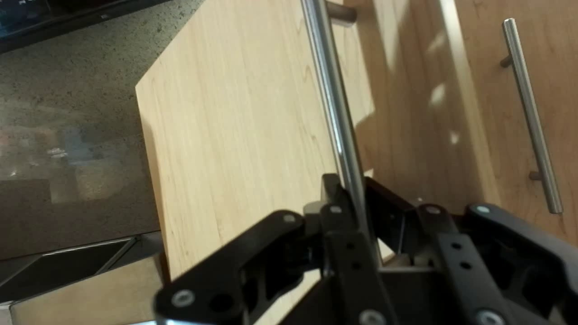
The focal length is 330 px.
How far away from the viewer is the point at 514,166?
363 mm

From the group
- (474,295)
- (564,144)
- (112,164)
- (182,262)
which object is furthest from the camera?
(112,164)

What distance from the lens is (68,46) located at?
802 mm

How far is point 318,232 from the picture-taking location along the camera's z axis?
0.121 meters

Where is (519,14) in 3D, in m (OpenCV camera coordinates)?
(0.248, -0.162, 0.360)

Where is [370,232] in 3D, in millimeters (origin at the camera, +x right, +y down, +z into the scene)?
(34, 30, 141)

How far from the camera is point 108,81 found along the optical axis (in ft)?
2.574

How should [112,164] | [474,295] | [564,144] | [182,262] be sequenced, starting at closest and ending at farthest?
1. [474,295]
2. [564,144]
3. [182,262]
4. [112,164]

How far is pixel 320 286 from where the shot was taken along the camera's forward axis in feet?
0.297

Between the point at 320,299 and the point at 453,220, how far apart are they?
0.198ft

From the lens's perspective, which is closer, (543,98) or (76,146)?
(543,98)

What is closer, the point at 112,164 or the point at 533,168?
the point at 533,168

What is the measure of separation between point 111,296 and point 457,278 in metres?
0.408

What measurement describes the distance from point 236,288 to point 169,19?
0.807 meters

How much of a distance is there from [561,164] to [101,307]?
1.720 ft

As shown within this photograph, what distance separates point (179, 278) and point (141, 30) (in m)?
0.824

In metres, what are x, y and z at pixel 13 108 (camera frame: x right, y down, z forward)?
(-0.695, -0.138, 0.830)

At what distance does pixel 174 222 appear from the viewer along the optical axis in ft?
1.389

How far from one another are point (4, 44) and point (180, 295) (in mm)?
971

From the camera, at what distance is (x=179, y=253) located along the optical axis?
42.2cm

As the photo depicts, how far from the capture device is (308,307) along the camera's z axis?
83 millimetres

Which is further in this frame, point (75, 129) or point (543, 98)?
point (75, 129)

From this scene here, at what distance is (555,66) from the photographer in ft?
1.159
